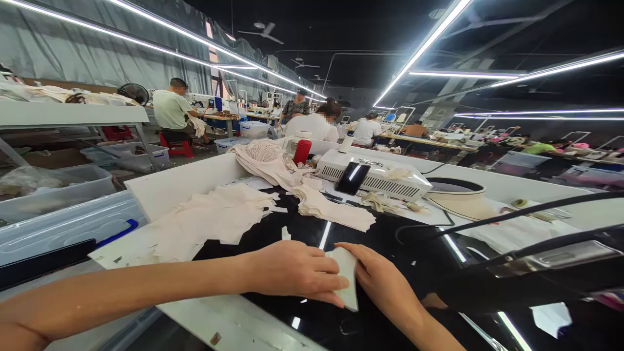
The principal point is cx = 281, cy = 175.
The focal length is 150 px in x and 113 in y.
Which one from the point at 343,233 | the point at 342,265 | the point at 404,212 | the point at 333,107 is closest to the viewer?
the point at 342,265

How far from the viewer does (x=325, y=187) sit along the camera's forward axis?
59.3cm

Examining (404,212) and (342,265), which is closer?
(342,265)

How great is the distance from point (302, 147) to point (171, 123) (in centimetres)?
209.8

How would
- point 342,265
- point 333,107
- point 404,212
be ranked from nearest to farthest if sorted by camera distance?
point 342,265 < point 404,212 < point 333,107

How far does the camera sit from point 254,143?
0.511 meters

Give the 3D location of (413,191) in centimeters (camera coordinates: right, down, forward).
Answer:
(48.4, 7.9, 55.4)

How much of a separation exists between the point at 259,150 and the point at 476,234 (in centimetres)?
73.5

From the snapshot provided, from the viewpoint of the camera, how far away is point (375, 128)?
9.244 feet

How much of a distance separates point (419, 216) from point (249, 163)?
1.967 feet

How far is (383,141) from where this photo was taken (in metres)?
3.373

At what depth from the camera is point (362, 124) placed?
8.636 feet

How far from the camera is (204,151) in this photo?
8.730 feet

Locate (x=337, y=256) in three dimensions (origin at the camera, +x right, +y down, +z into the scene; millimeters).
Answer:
(100, 193, 269)

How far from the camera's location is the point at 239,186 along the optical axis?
0.448m

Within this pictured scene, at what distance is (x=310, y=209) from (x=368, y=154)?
55.9 cm

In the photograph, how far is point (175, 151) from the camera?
6.858 ft

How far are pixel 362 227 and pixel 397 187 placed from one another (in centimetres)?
29.4

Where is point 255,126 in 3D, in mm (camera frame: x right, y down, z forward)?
(-438, -1105, 2549)

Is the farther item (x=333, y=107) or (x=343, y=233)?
(x=333, y=107)

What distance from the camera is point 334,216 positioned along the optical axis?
40.8 centimetres

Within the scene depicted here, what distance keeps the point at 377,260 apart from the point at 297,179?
1.187ft
